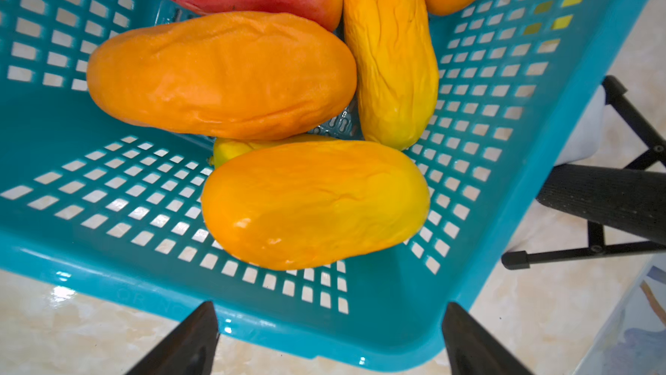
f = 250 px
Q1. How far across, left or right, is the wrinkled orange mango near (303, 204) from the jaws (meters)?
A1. left 0.014 meters

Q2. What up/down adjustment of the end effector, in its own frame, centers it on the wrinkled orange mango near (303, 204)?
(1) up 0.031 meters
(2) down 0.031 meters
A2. 1

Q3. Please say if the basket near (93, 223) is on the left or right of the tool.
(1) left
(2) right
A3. 1

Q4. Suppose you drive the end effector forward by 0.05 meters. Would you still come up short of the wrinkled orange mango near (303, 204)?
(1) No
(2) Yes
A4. 1

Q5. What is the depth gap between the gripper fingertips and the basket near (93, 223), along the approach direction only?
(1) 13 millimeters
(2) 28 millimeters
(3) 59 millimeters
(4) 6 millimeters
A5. 2

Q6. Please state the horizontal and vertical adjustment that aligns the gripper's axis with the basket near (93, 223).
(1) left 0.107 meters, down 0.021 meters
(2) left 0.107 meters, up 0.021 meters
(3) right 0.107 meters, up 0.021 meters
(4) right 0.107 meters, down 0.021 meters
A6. 2

